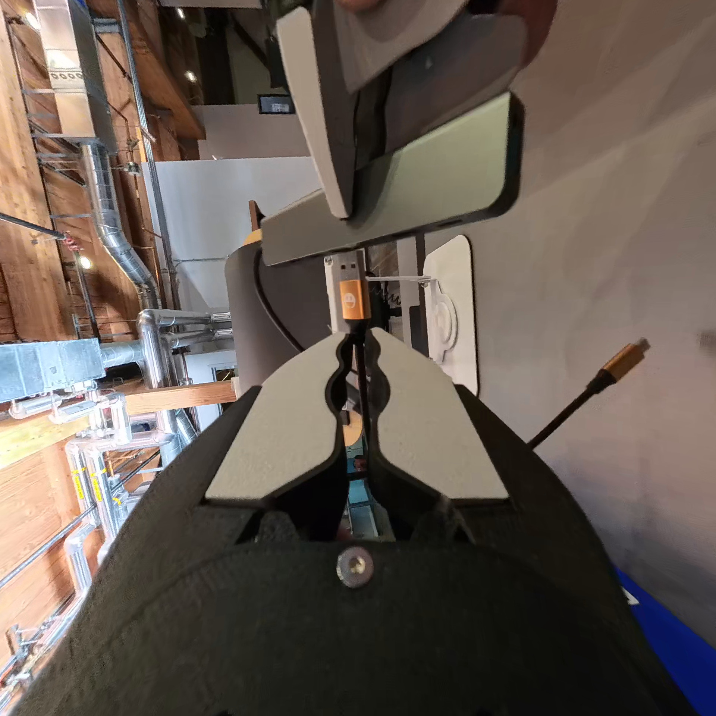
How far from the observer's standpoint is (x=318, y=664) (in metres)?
0.04

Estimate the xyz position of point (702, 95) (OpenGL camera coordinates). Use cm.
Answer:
(16.8, 12.8, -14.6)

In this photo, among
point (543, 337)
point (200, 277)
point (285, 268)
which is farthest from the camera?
point (200, 277)

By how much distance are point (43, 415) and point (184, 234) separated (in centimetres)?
315.5

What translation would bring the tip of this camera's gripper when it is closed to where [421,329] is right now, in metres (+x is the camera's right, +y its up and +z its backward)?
(0.125, 0.046, -0.452)

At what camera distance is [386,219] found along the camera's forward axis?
10.4 centimetres

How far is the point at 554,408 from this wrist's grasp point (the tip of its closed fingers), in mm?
221

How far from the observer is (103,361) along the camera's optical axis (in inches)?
94.32

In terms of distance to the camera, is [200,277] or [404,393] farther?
[200,277]

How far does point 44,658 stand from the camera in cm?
211.1

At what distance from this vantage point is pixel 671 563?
0.604 ft

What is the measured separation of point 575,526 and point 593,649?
0.070ft

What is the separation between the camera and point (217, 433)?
0.08 m

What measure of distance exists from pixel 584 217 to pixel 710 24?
93mm

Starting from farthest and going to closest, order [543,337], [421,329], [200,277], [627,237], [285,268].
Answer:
[200,277] > [421,329] > [285,268] > [543,337] > [627,237]

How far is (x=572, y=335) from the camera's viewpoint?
0.783 ft

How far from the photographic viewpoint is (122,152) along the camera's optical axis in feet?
11.95

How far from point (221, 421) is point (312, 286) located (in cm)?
36.4

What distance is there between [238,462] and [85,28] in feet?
15.13

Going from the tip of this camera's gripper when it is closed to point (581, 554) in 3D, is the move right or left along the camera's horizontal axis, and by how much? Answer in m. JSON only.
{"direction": "right", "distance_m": 0.040}

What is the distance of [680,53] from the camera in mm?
153

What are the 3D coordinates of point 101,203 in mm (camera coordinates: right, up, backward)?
(-2365, 1421, -2767)

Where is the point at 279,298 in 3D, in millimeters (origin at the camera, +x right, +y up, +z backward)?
(-125, 94, -476)

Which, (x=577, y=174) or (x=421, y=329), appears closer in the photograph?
(x=577, y=174)

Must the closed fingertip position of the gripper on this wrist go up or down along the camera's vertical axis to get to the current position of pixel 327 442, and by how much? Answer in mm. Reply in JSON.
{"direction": "down", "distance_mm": 31}

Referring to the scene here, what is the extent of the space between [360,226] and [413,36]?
0.173 feet

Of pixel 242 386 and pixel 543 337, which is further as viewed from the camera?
pixel 242 386
